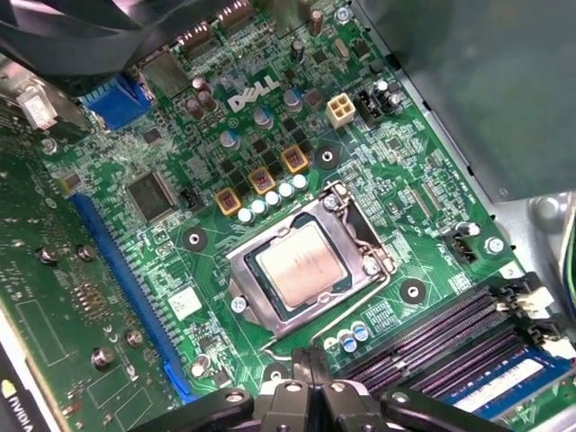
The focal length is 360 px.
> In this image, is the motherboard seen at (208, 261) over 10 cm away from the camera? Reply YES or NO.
YES
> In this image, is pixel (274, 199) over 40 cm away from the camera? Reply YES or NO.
NO
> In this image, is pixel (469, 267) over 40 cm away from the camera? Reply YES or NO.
NO
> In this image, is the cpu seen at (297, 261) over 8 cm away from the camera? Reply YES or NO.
YES
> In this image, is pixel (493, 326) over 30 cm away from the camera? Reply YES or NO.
NO
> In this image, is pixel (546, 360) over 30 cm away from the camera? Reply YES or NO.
NO
